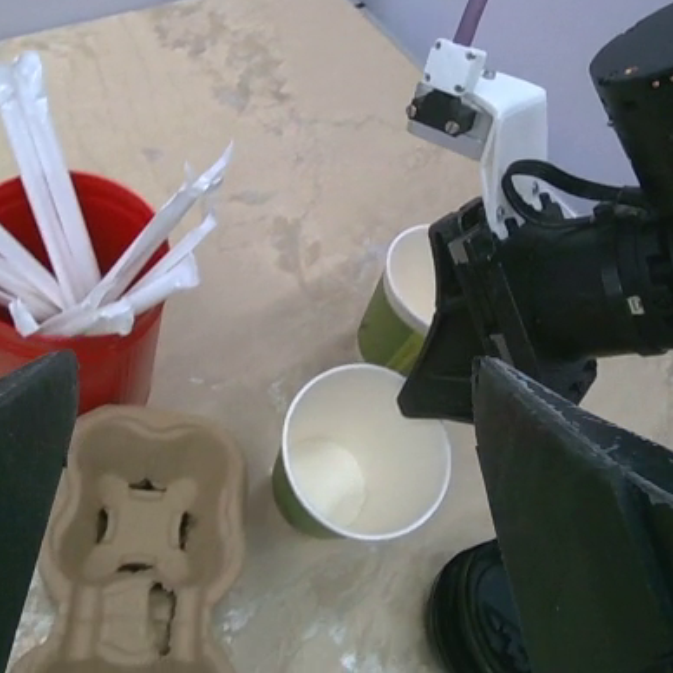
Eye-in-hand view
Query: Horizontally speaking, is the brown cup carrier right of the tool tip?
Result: No.
